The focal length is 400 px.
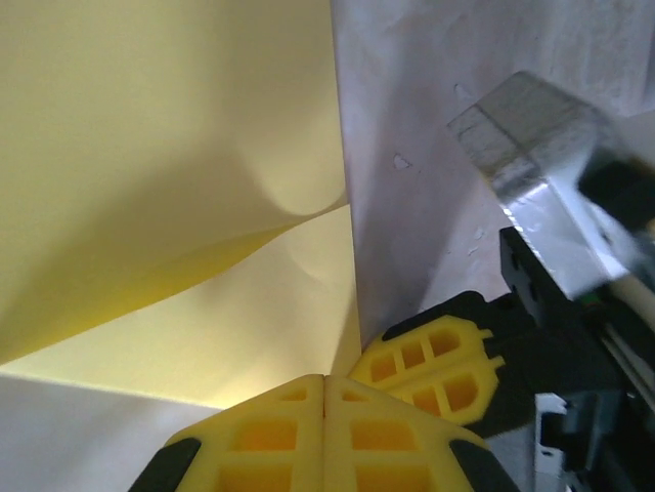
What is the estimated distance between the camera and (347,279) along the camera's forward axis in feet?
0.46

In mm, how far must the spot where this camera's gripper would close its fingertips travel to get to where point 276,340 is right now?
32

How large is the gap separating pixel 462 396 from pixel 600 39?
328 millimetres

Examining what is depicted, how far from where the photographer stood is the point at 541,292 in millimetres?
125

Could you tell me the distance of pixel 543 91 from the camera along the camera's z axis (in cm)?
8.6

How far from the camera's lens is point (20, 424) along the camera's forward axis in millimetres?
78

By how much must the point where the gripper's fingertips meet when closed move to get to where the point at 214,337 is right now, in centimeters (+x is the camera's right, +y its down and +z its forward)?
(-2.9, -1.1, 1.3)

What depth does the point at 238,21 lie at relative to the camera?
0.315 feet

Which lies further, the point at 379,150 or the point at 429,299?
the point at 429,299

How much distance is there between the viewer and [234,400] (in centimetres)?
11.4

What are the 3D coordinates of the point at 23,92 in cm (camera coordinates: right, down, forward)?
(-5.2, -2.8, 7.0)

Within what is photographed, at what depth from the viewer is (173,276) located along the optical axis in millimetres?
95

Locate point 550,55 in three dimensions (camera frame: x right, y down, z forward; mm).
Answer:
(138, -117, 240)

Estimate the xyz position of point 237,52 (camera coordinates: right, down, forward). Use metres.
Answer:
(-0.020, -0.048, 0.097)

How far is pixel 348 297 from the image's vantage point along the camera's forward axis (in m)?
0.14

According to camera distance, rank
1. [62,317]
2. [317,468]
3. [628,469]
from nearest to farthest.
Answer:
[317,468], [62,317], [628,469]

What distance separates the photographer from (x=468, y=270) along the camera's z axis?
0.21 metres

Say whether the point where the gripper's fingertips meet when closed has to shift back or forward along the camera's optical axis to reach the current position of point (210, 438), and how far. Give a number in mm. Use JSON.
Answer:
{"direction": "back", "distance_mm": 29}

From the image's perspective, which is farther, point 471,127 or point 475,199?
point 475,199

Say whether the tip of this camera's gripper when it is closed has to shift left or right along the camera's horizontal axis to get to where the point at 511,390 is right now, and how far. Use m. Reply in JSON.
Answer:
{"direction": "right", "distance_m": 0.050}

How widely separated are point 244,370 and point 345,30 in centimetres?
10.5

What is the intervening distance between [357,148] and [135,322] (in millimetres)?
85

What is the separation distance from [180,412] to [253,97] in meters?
0.08

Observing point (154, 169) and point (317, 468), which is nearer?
point (317, 468)

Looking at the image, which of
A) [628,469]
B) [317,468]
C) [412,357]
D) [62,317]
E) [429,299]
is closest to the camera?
[317,468]

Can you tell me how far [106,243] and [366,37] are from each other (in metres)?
0.10
